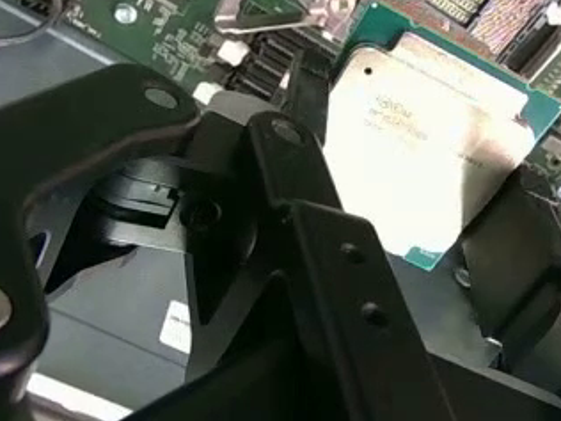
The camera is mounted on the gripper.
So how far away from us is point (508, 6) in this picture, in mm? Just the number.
243

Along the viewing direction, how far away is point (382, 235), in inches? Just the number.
6

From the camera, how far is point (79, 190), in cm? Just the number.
9

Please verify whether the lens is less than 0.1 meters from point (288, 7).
No

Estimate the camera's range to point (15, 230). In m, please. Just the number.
0.08

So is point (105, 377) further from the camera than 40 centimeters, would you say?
No

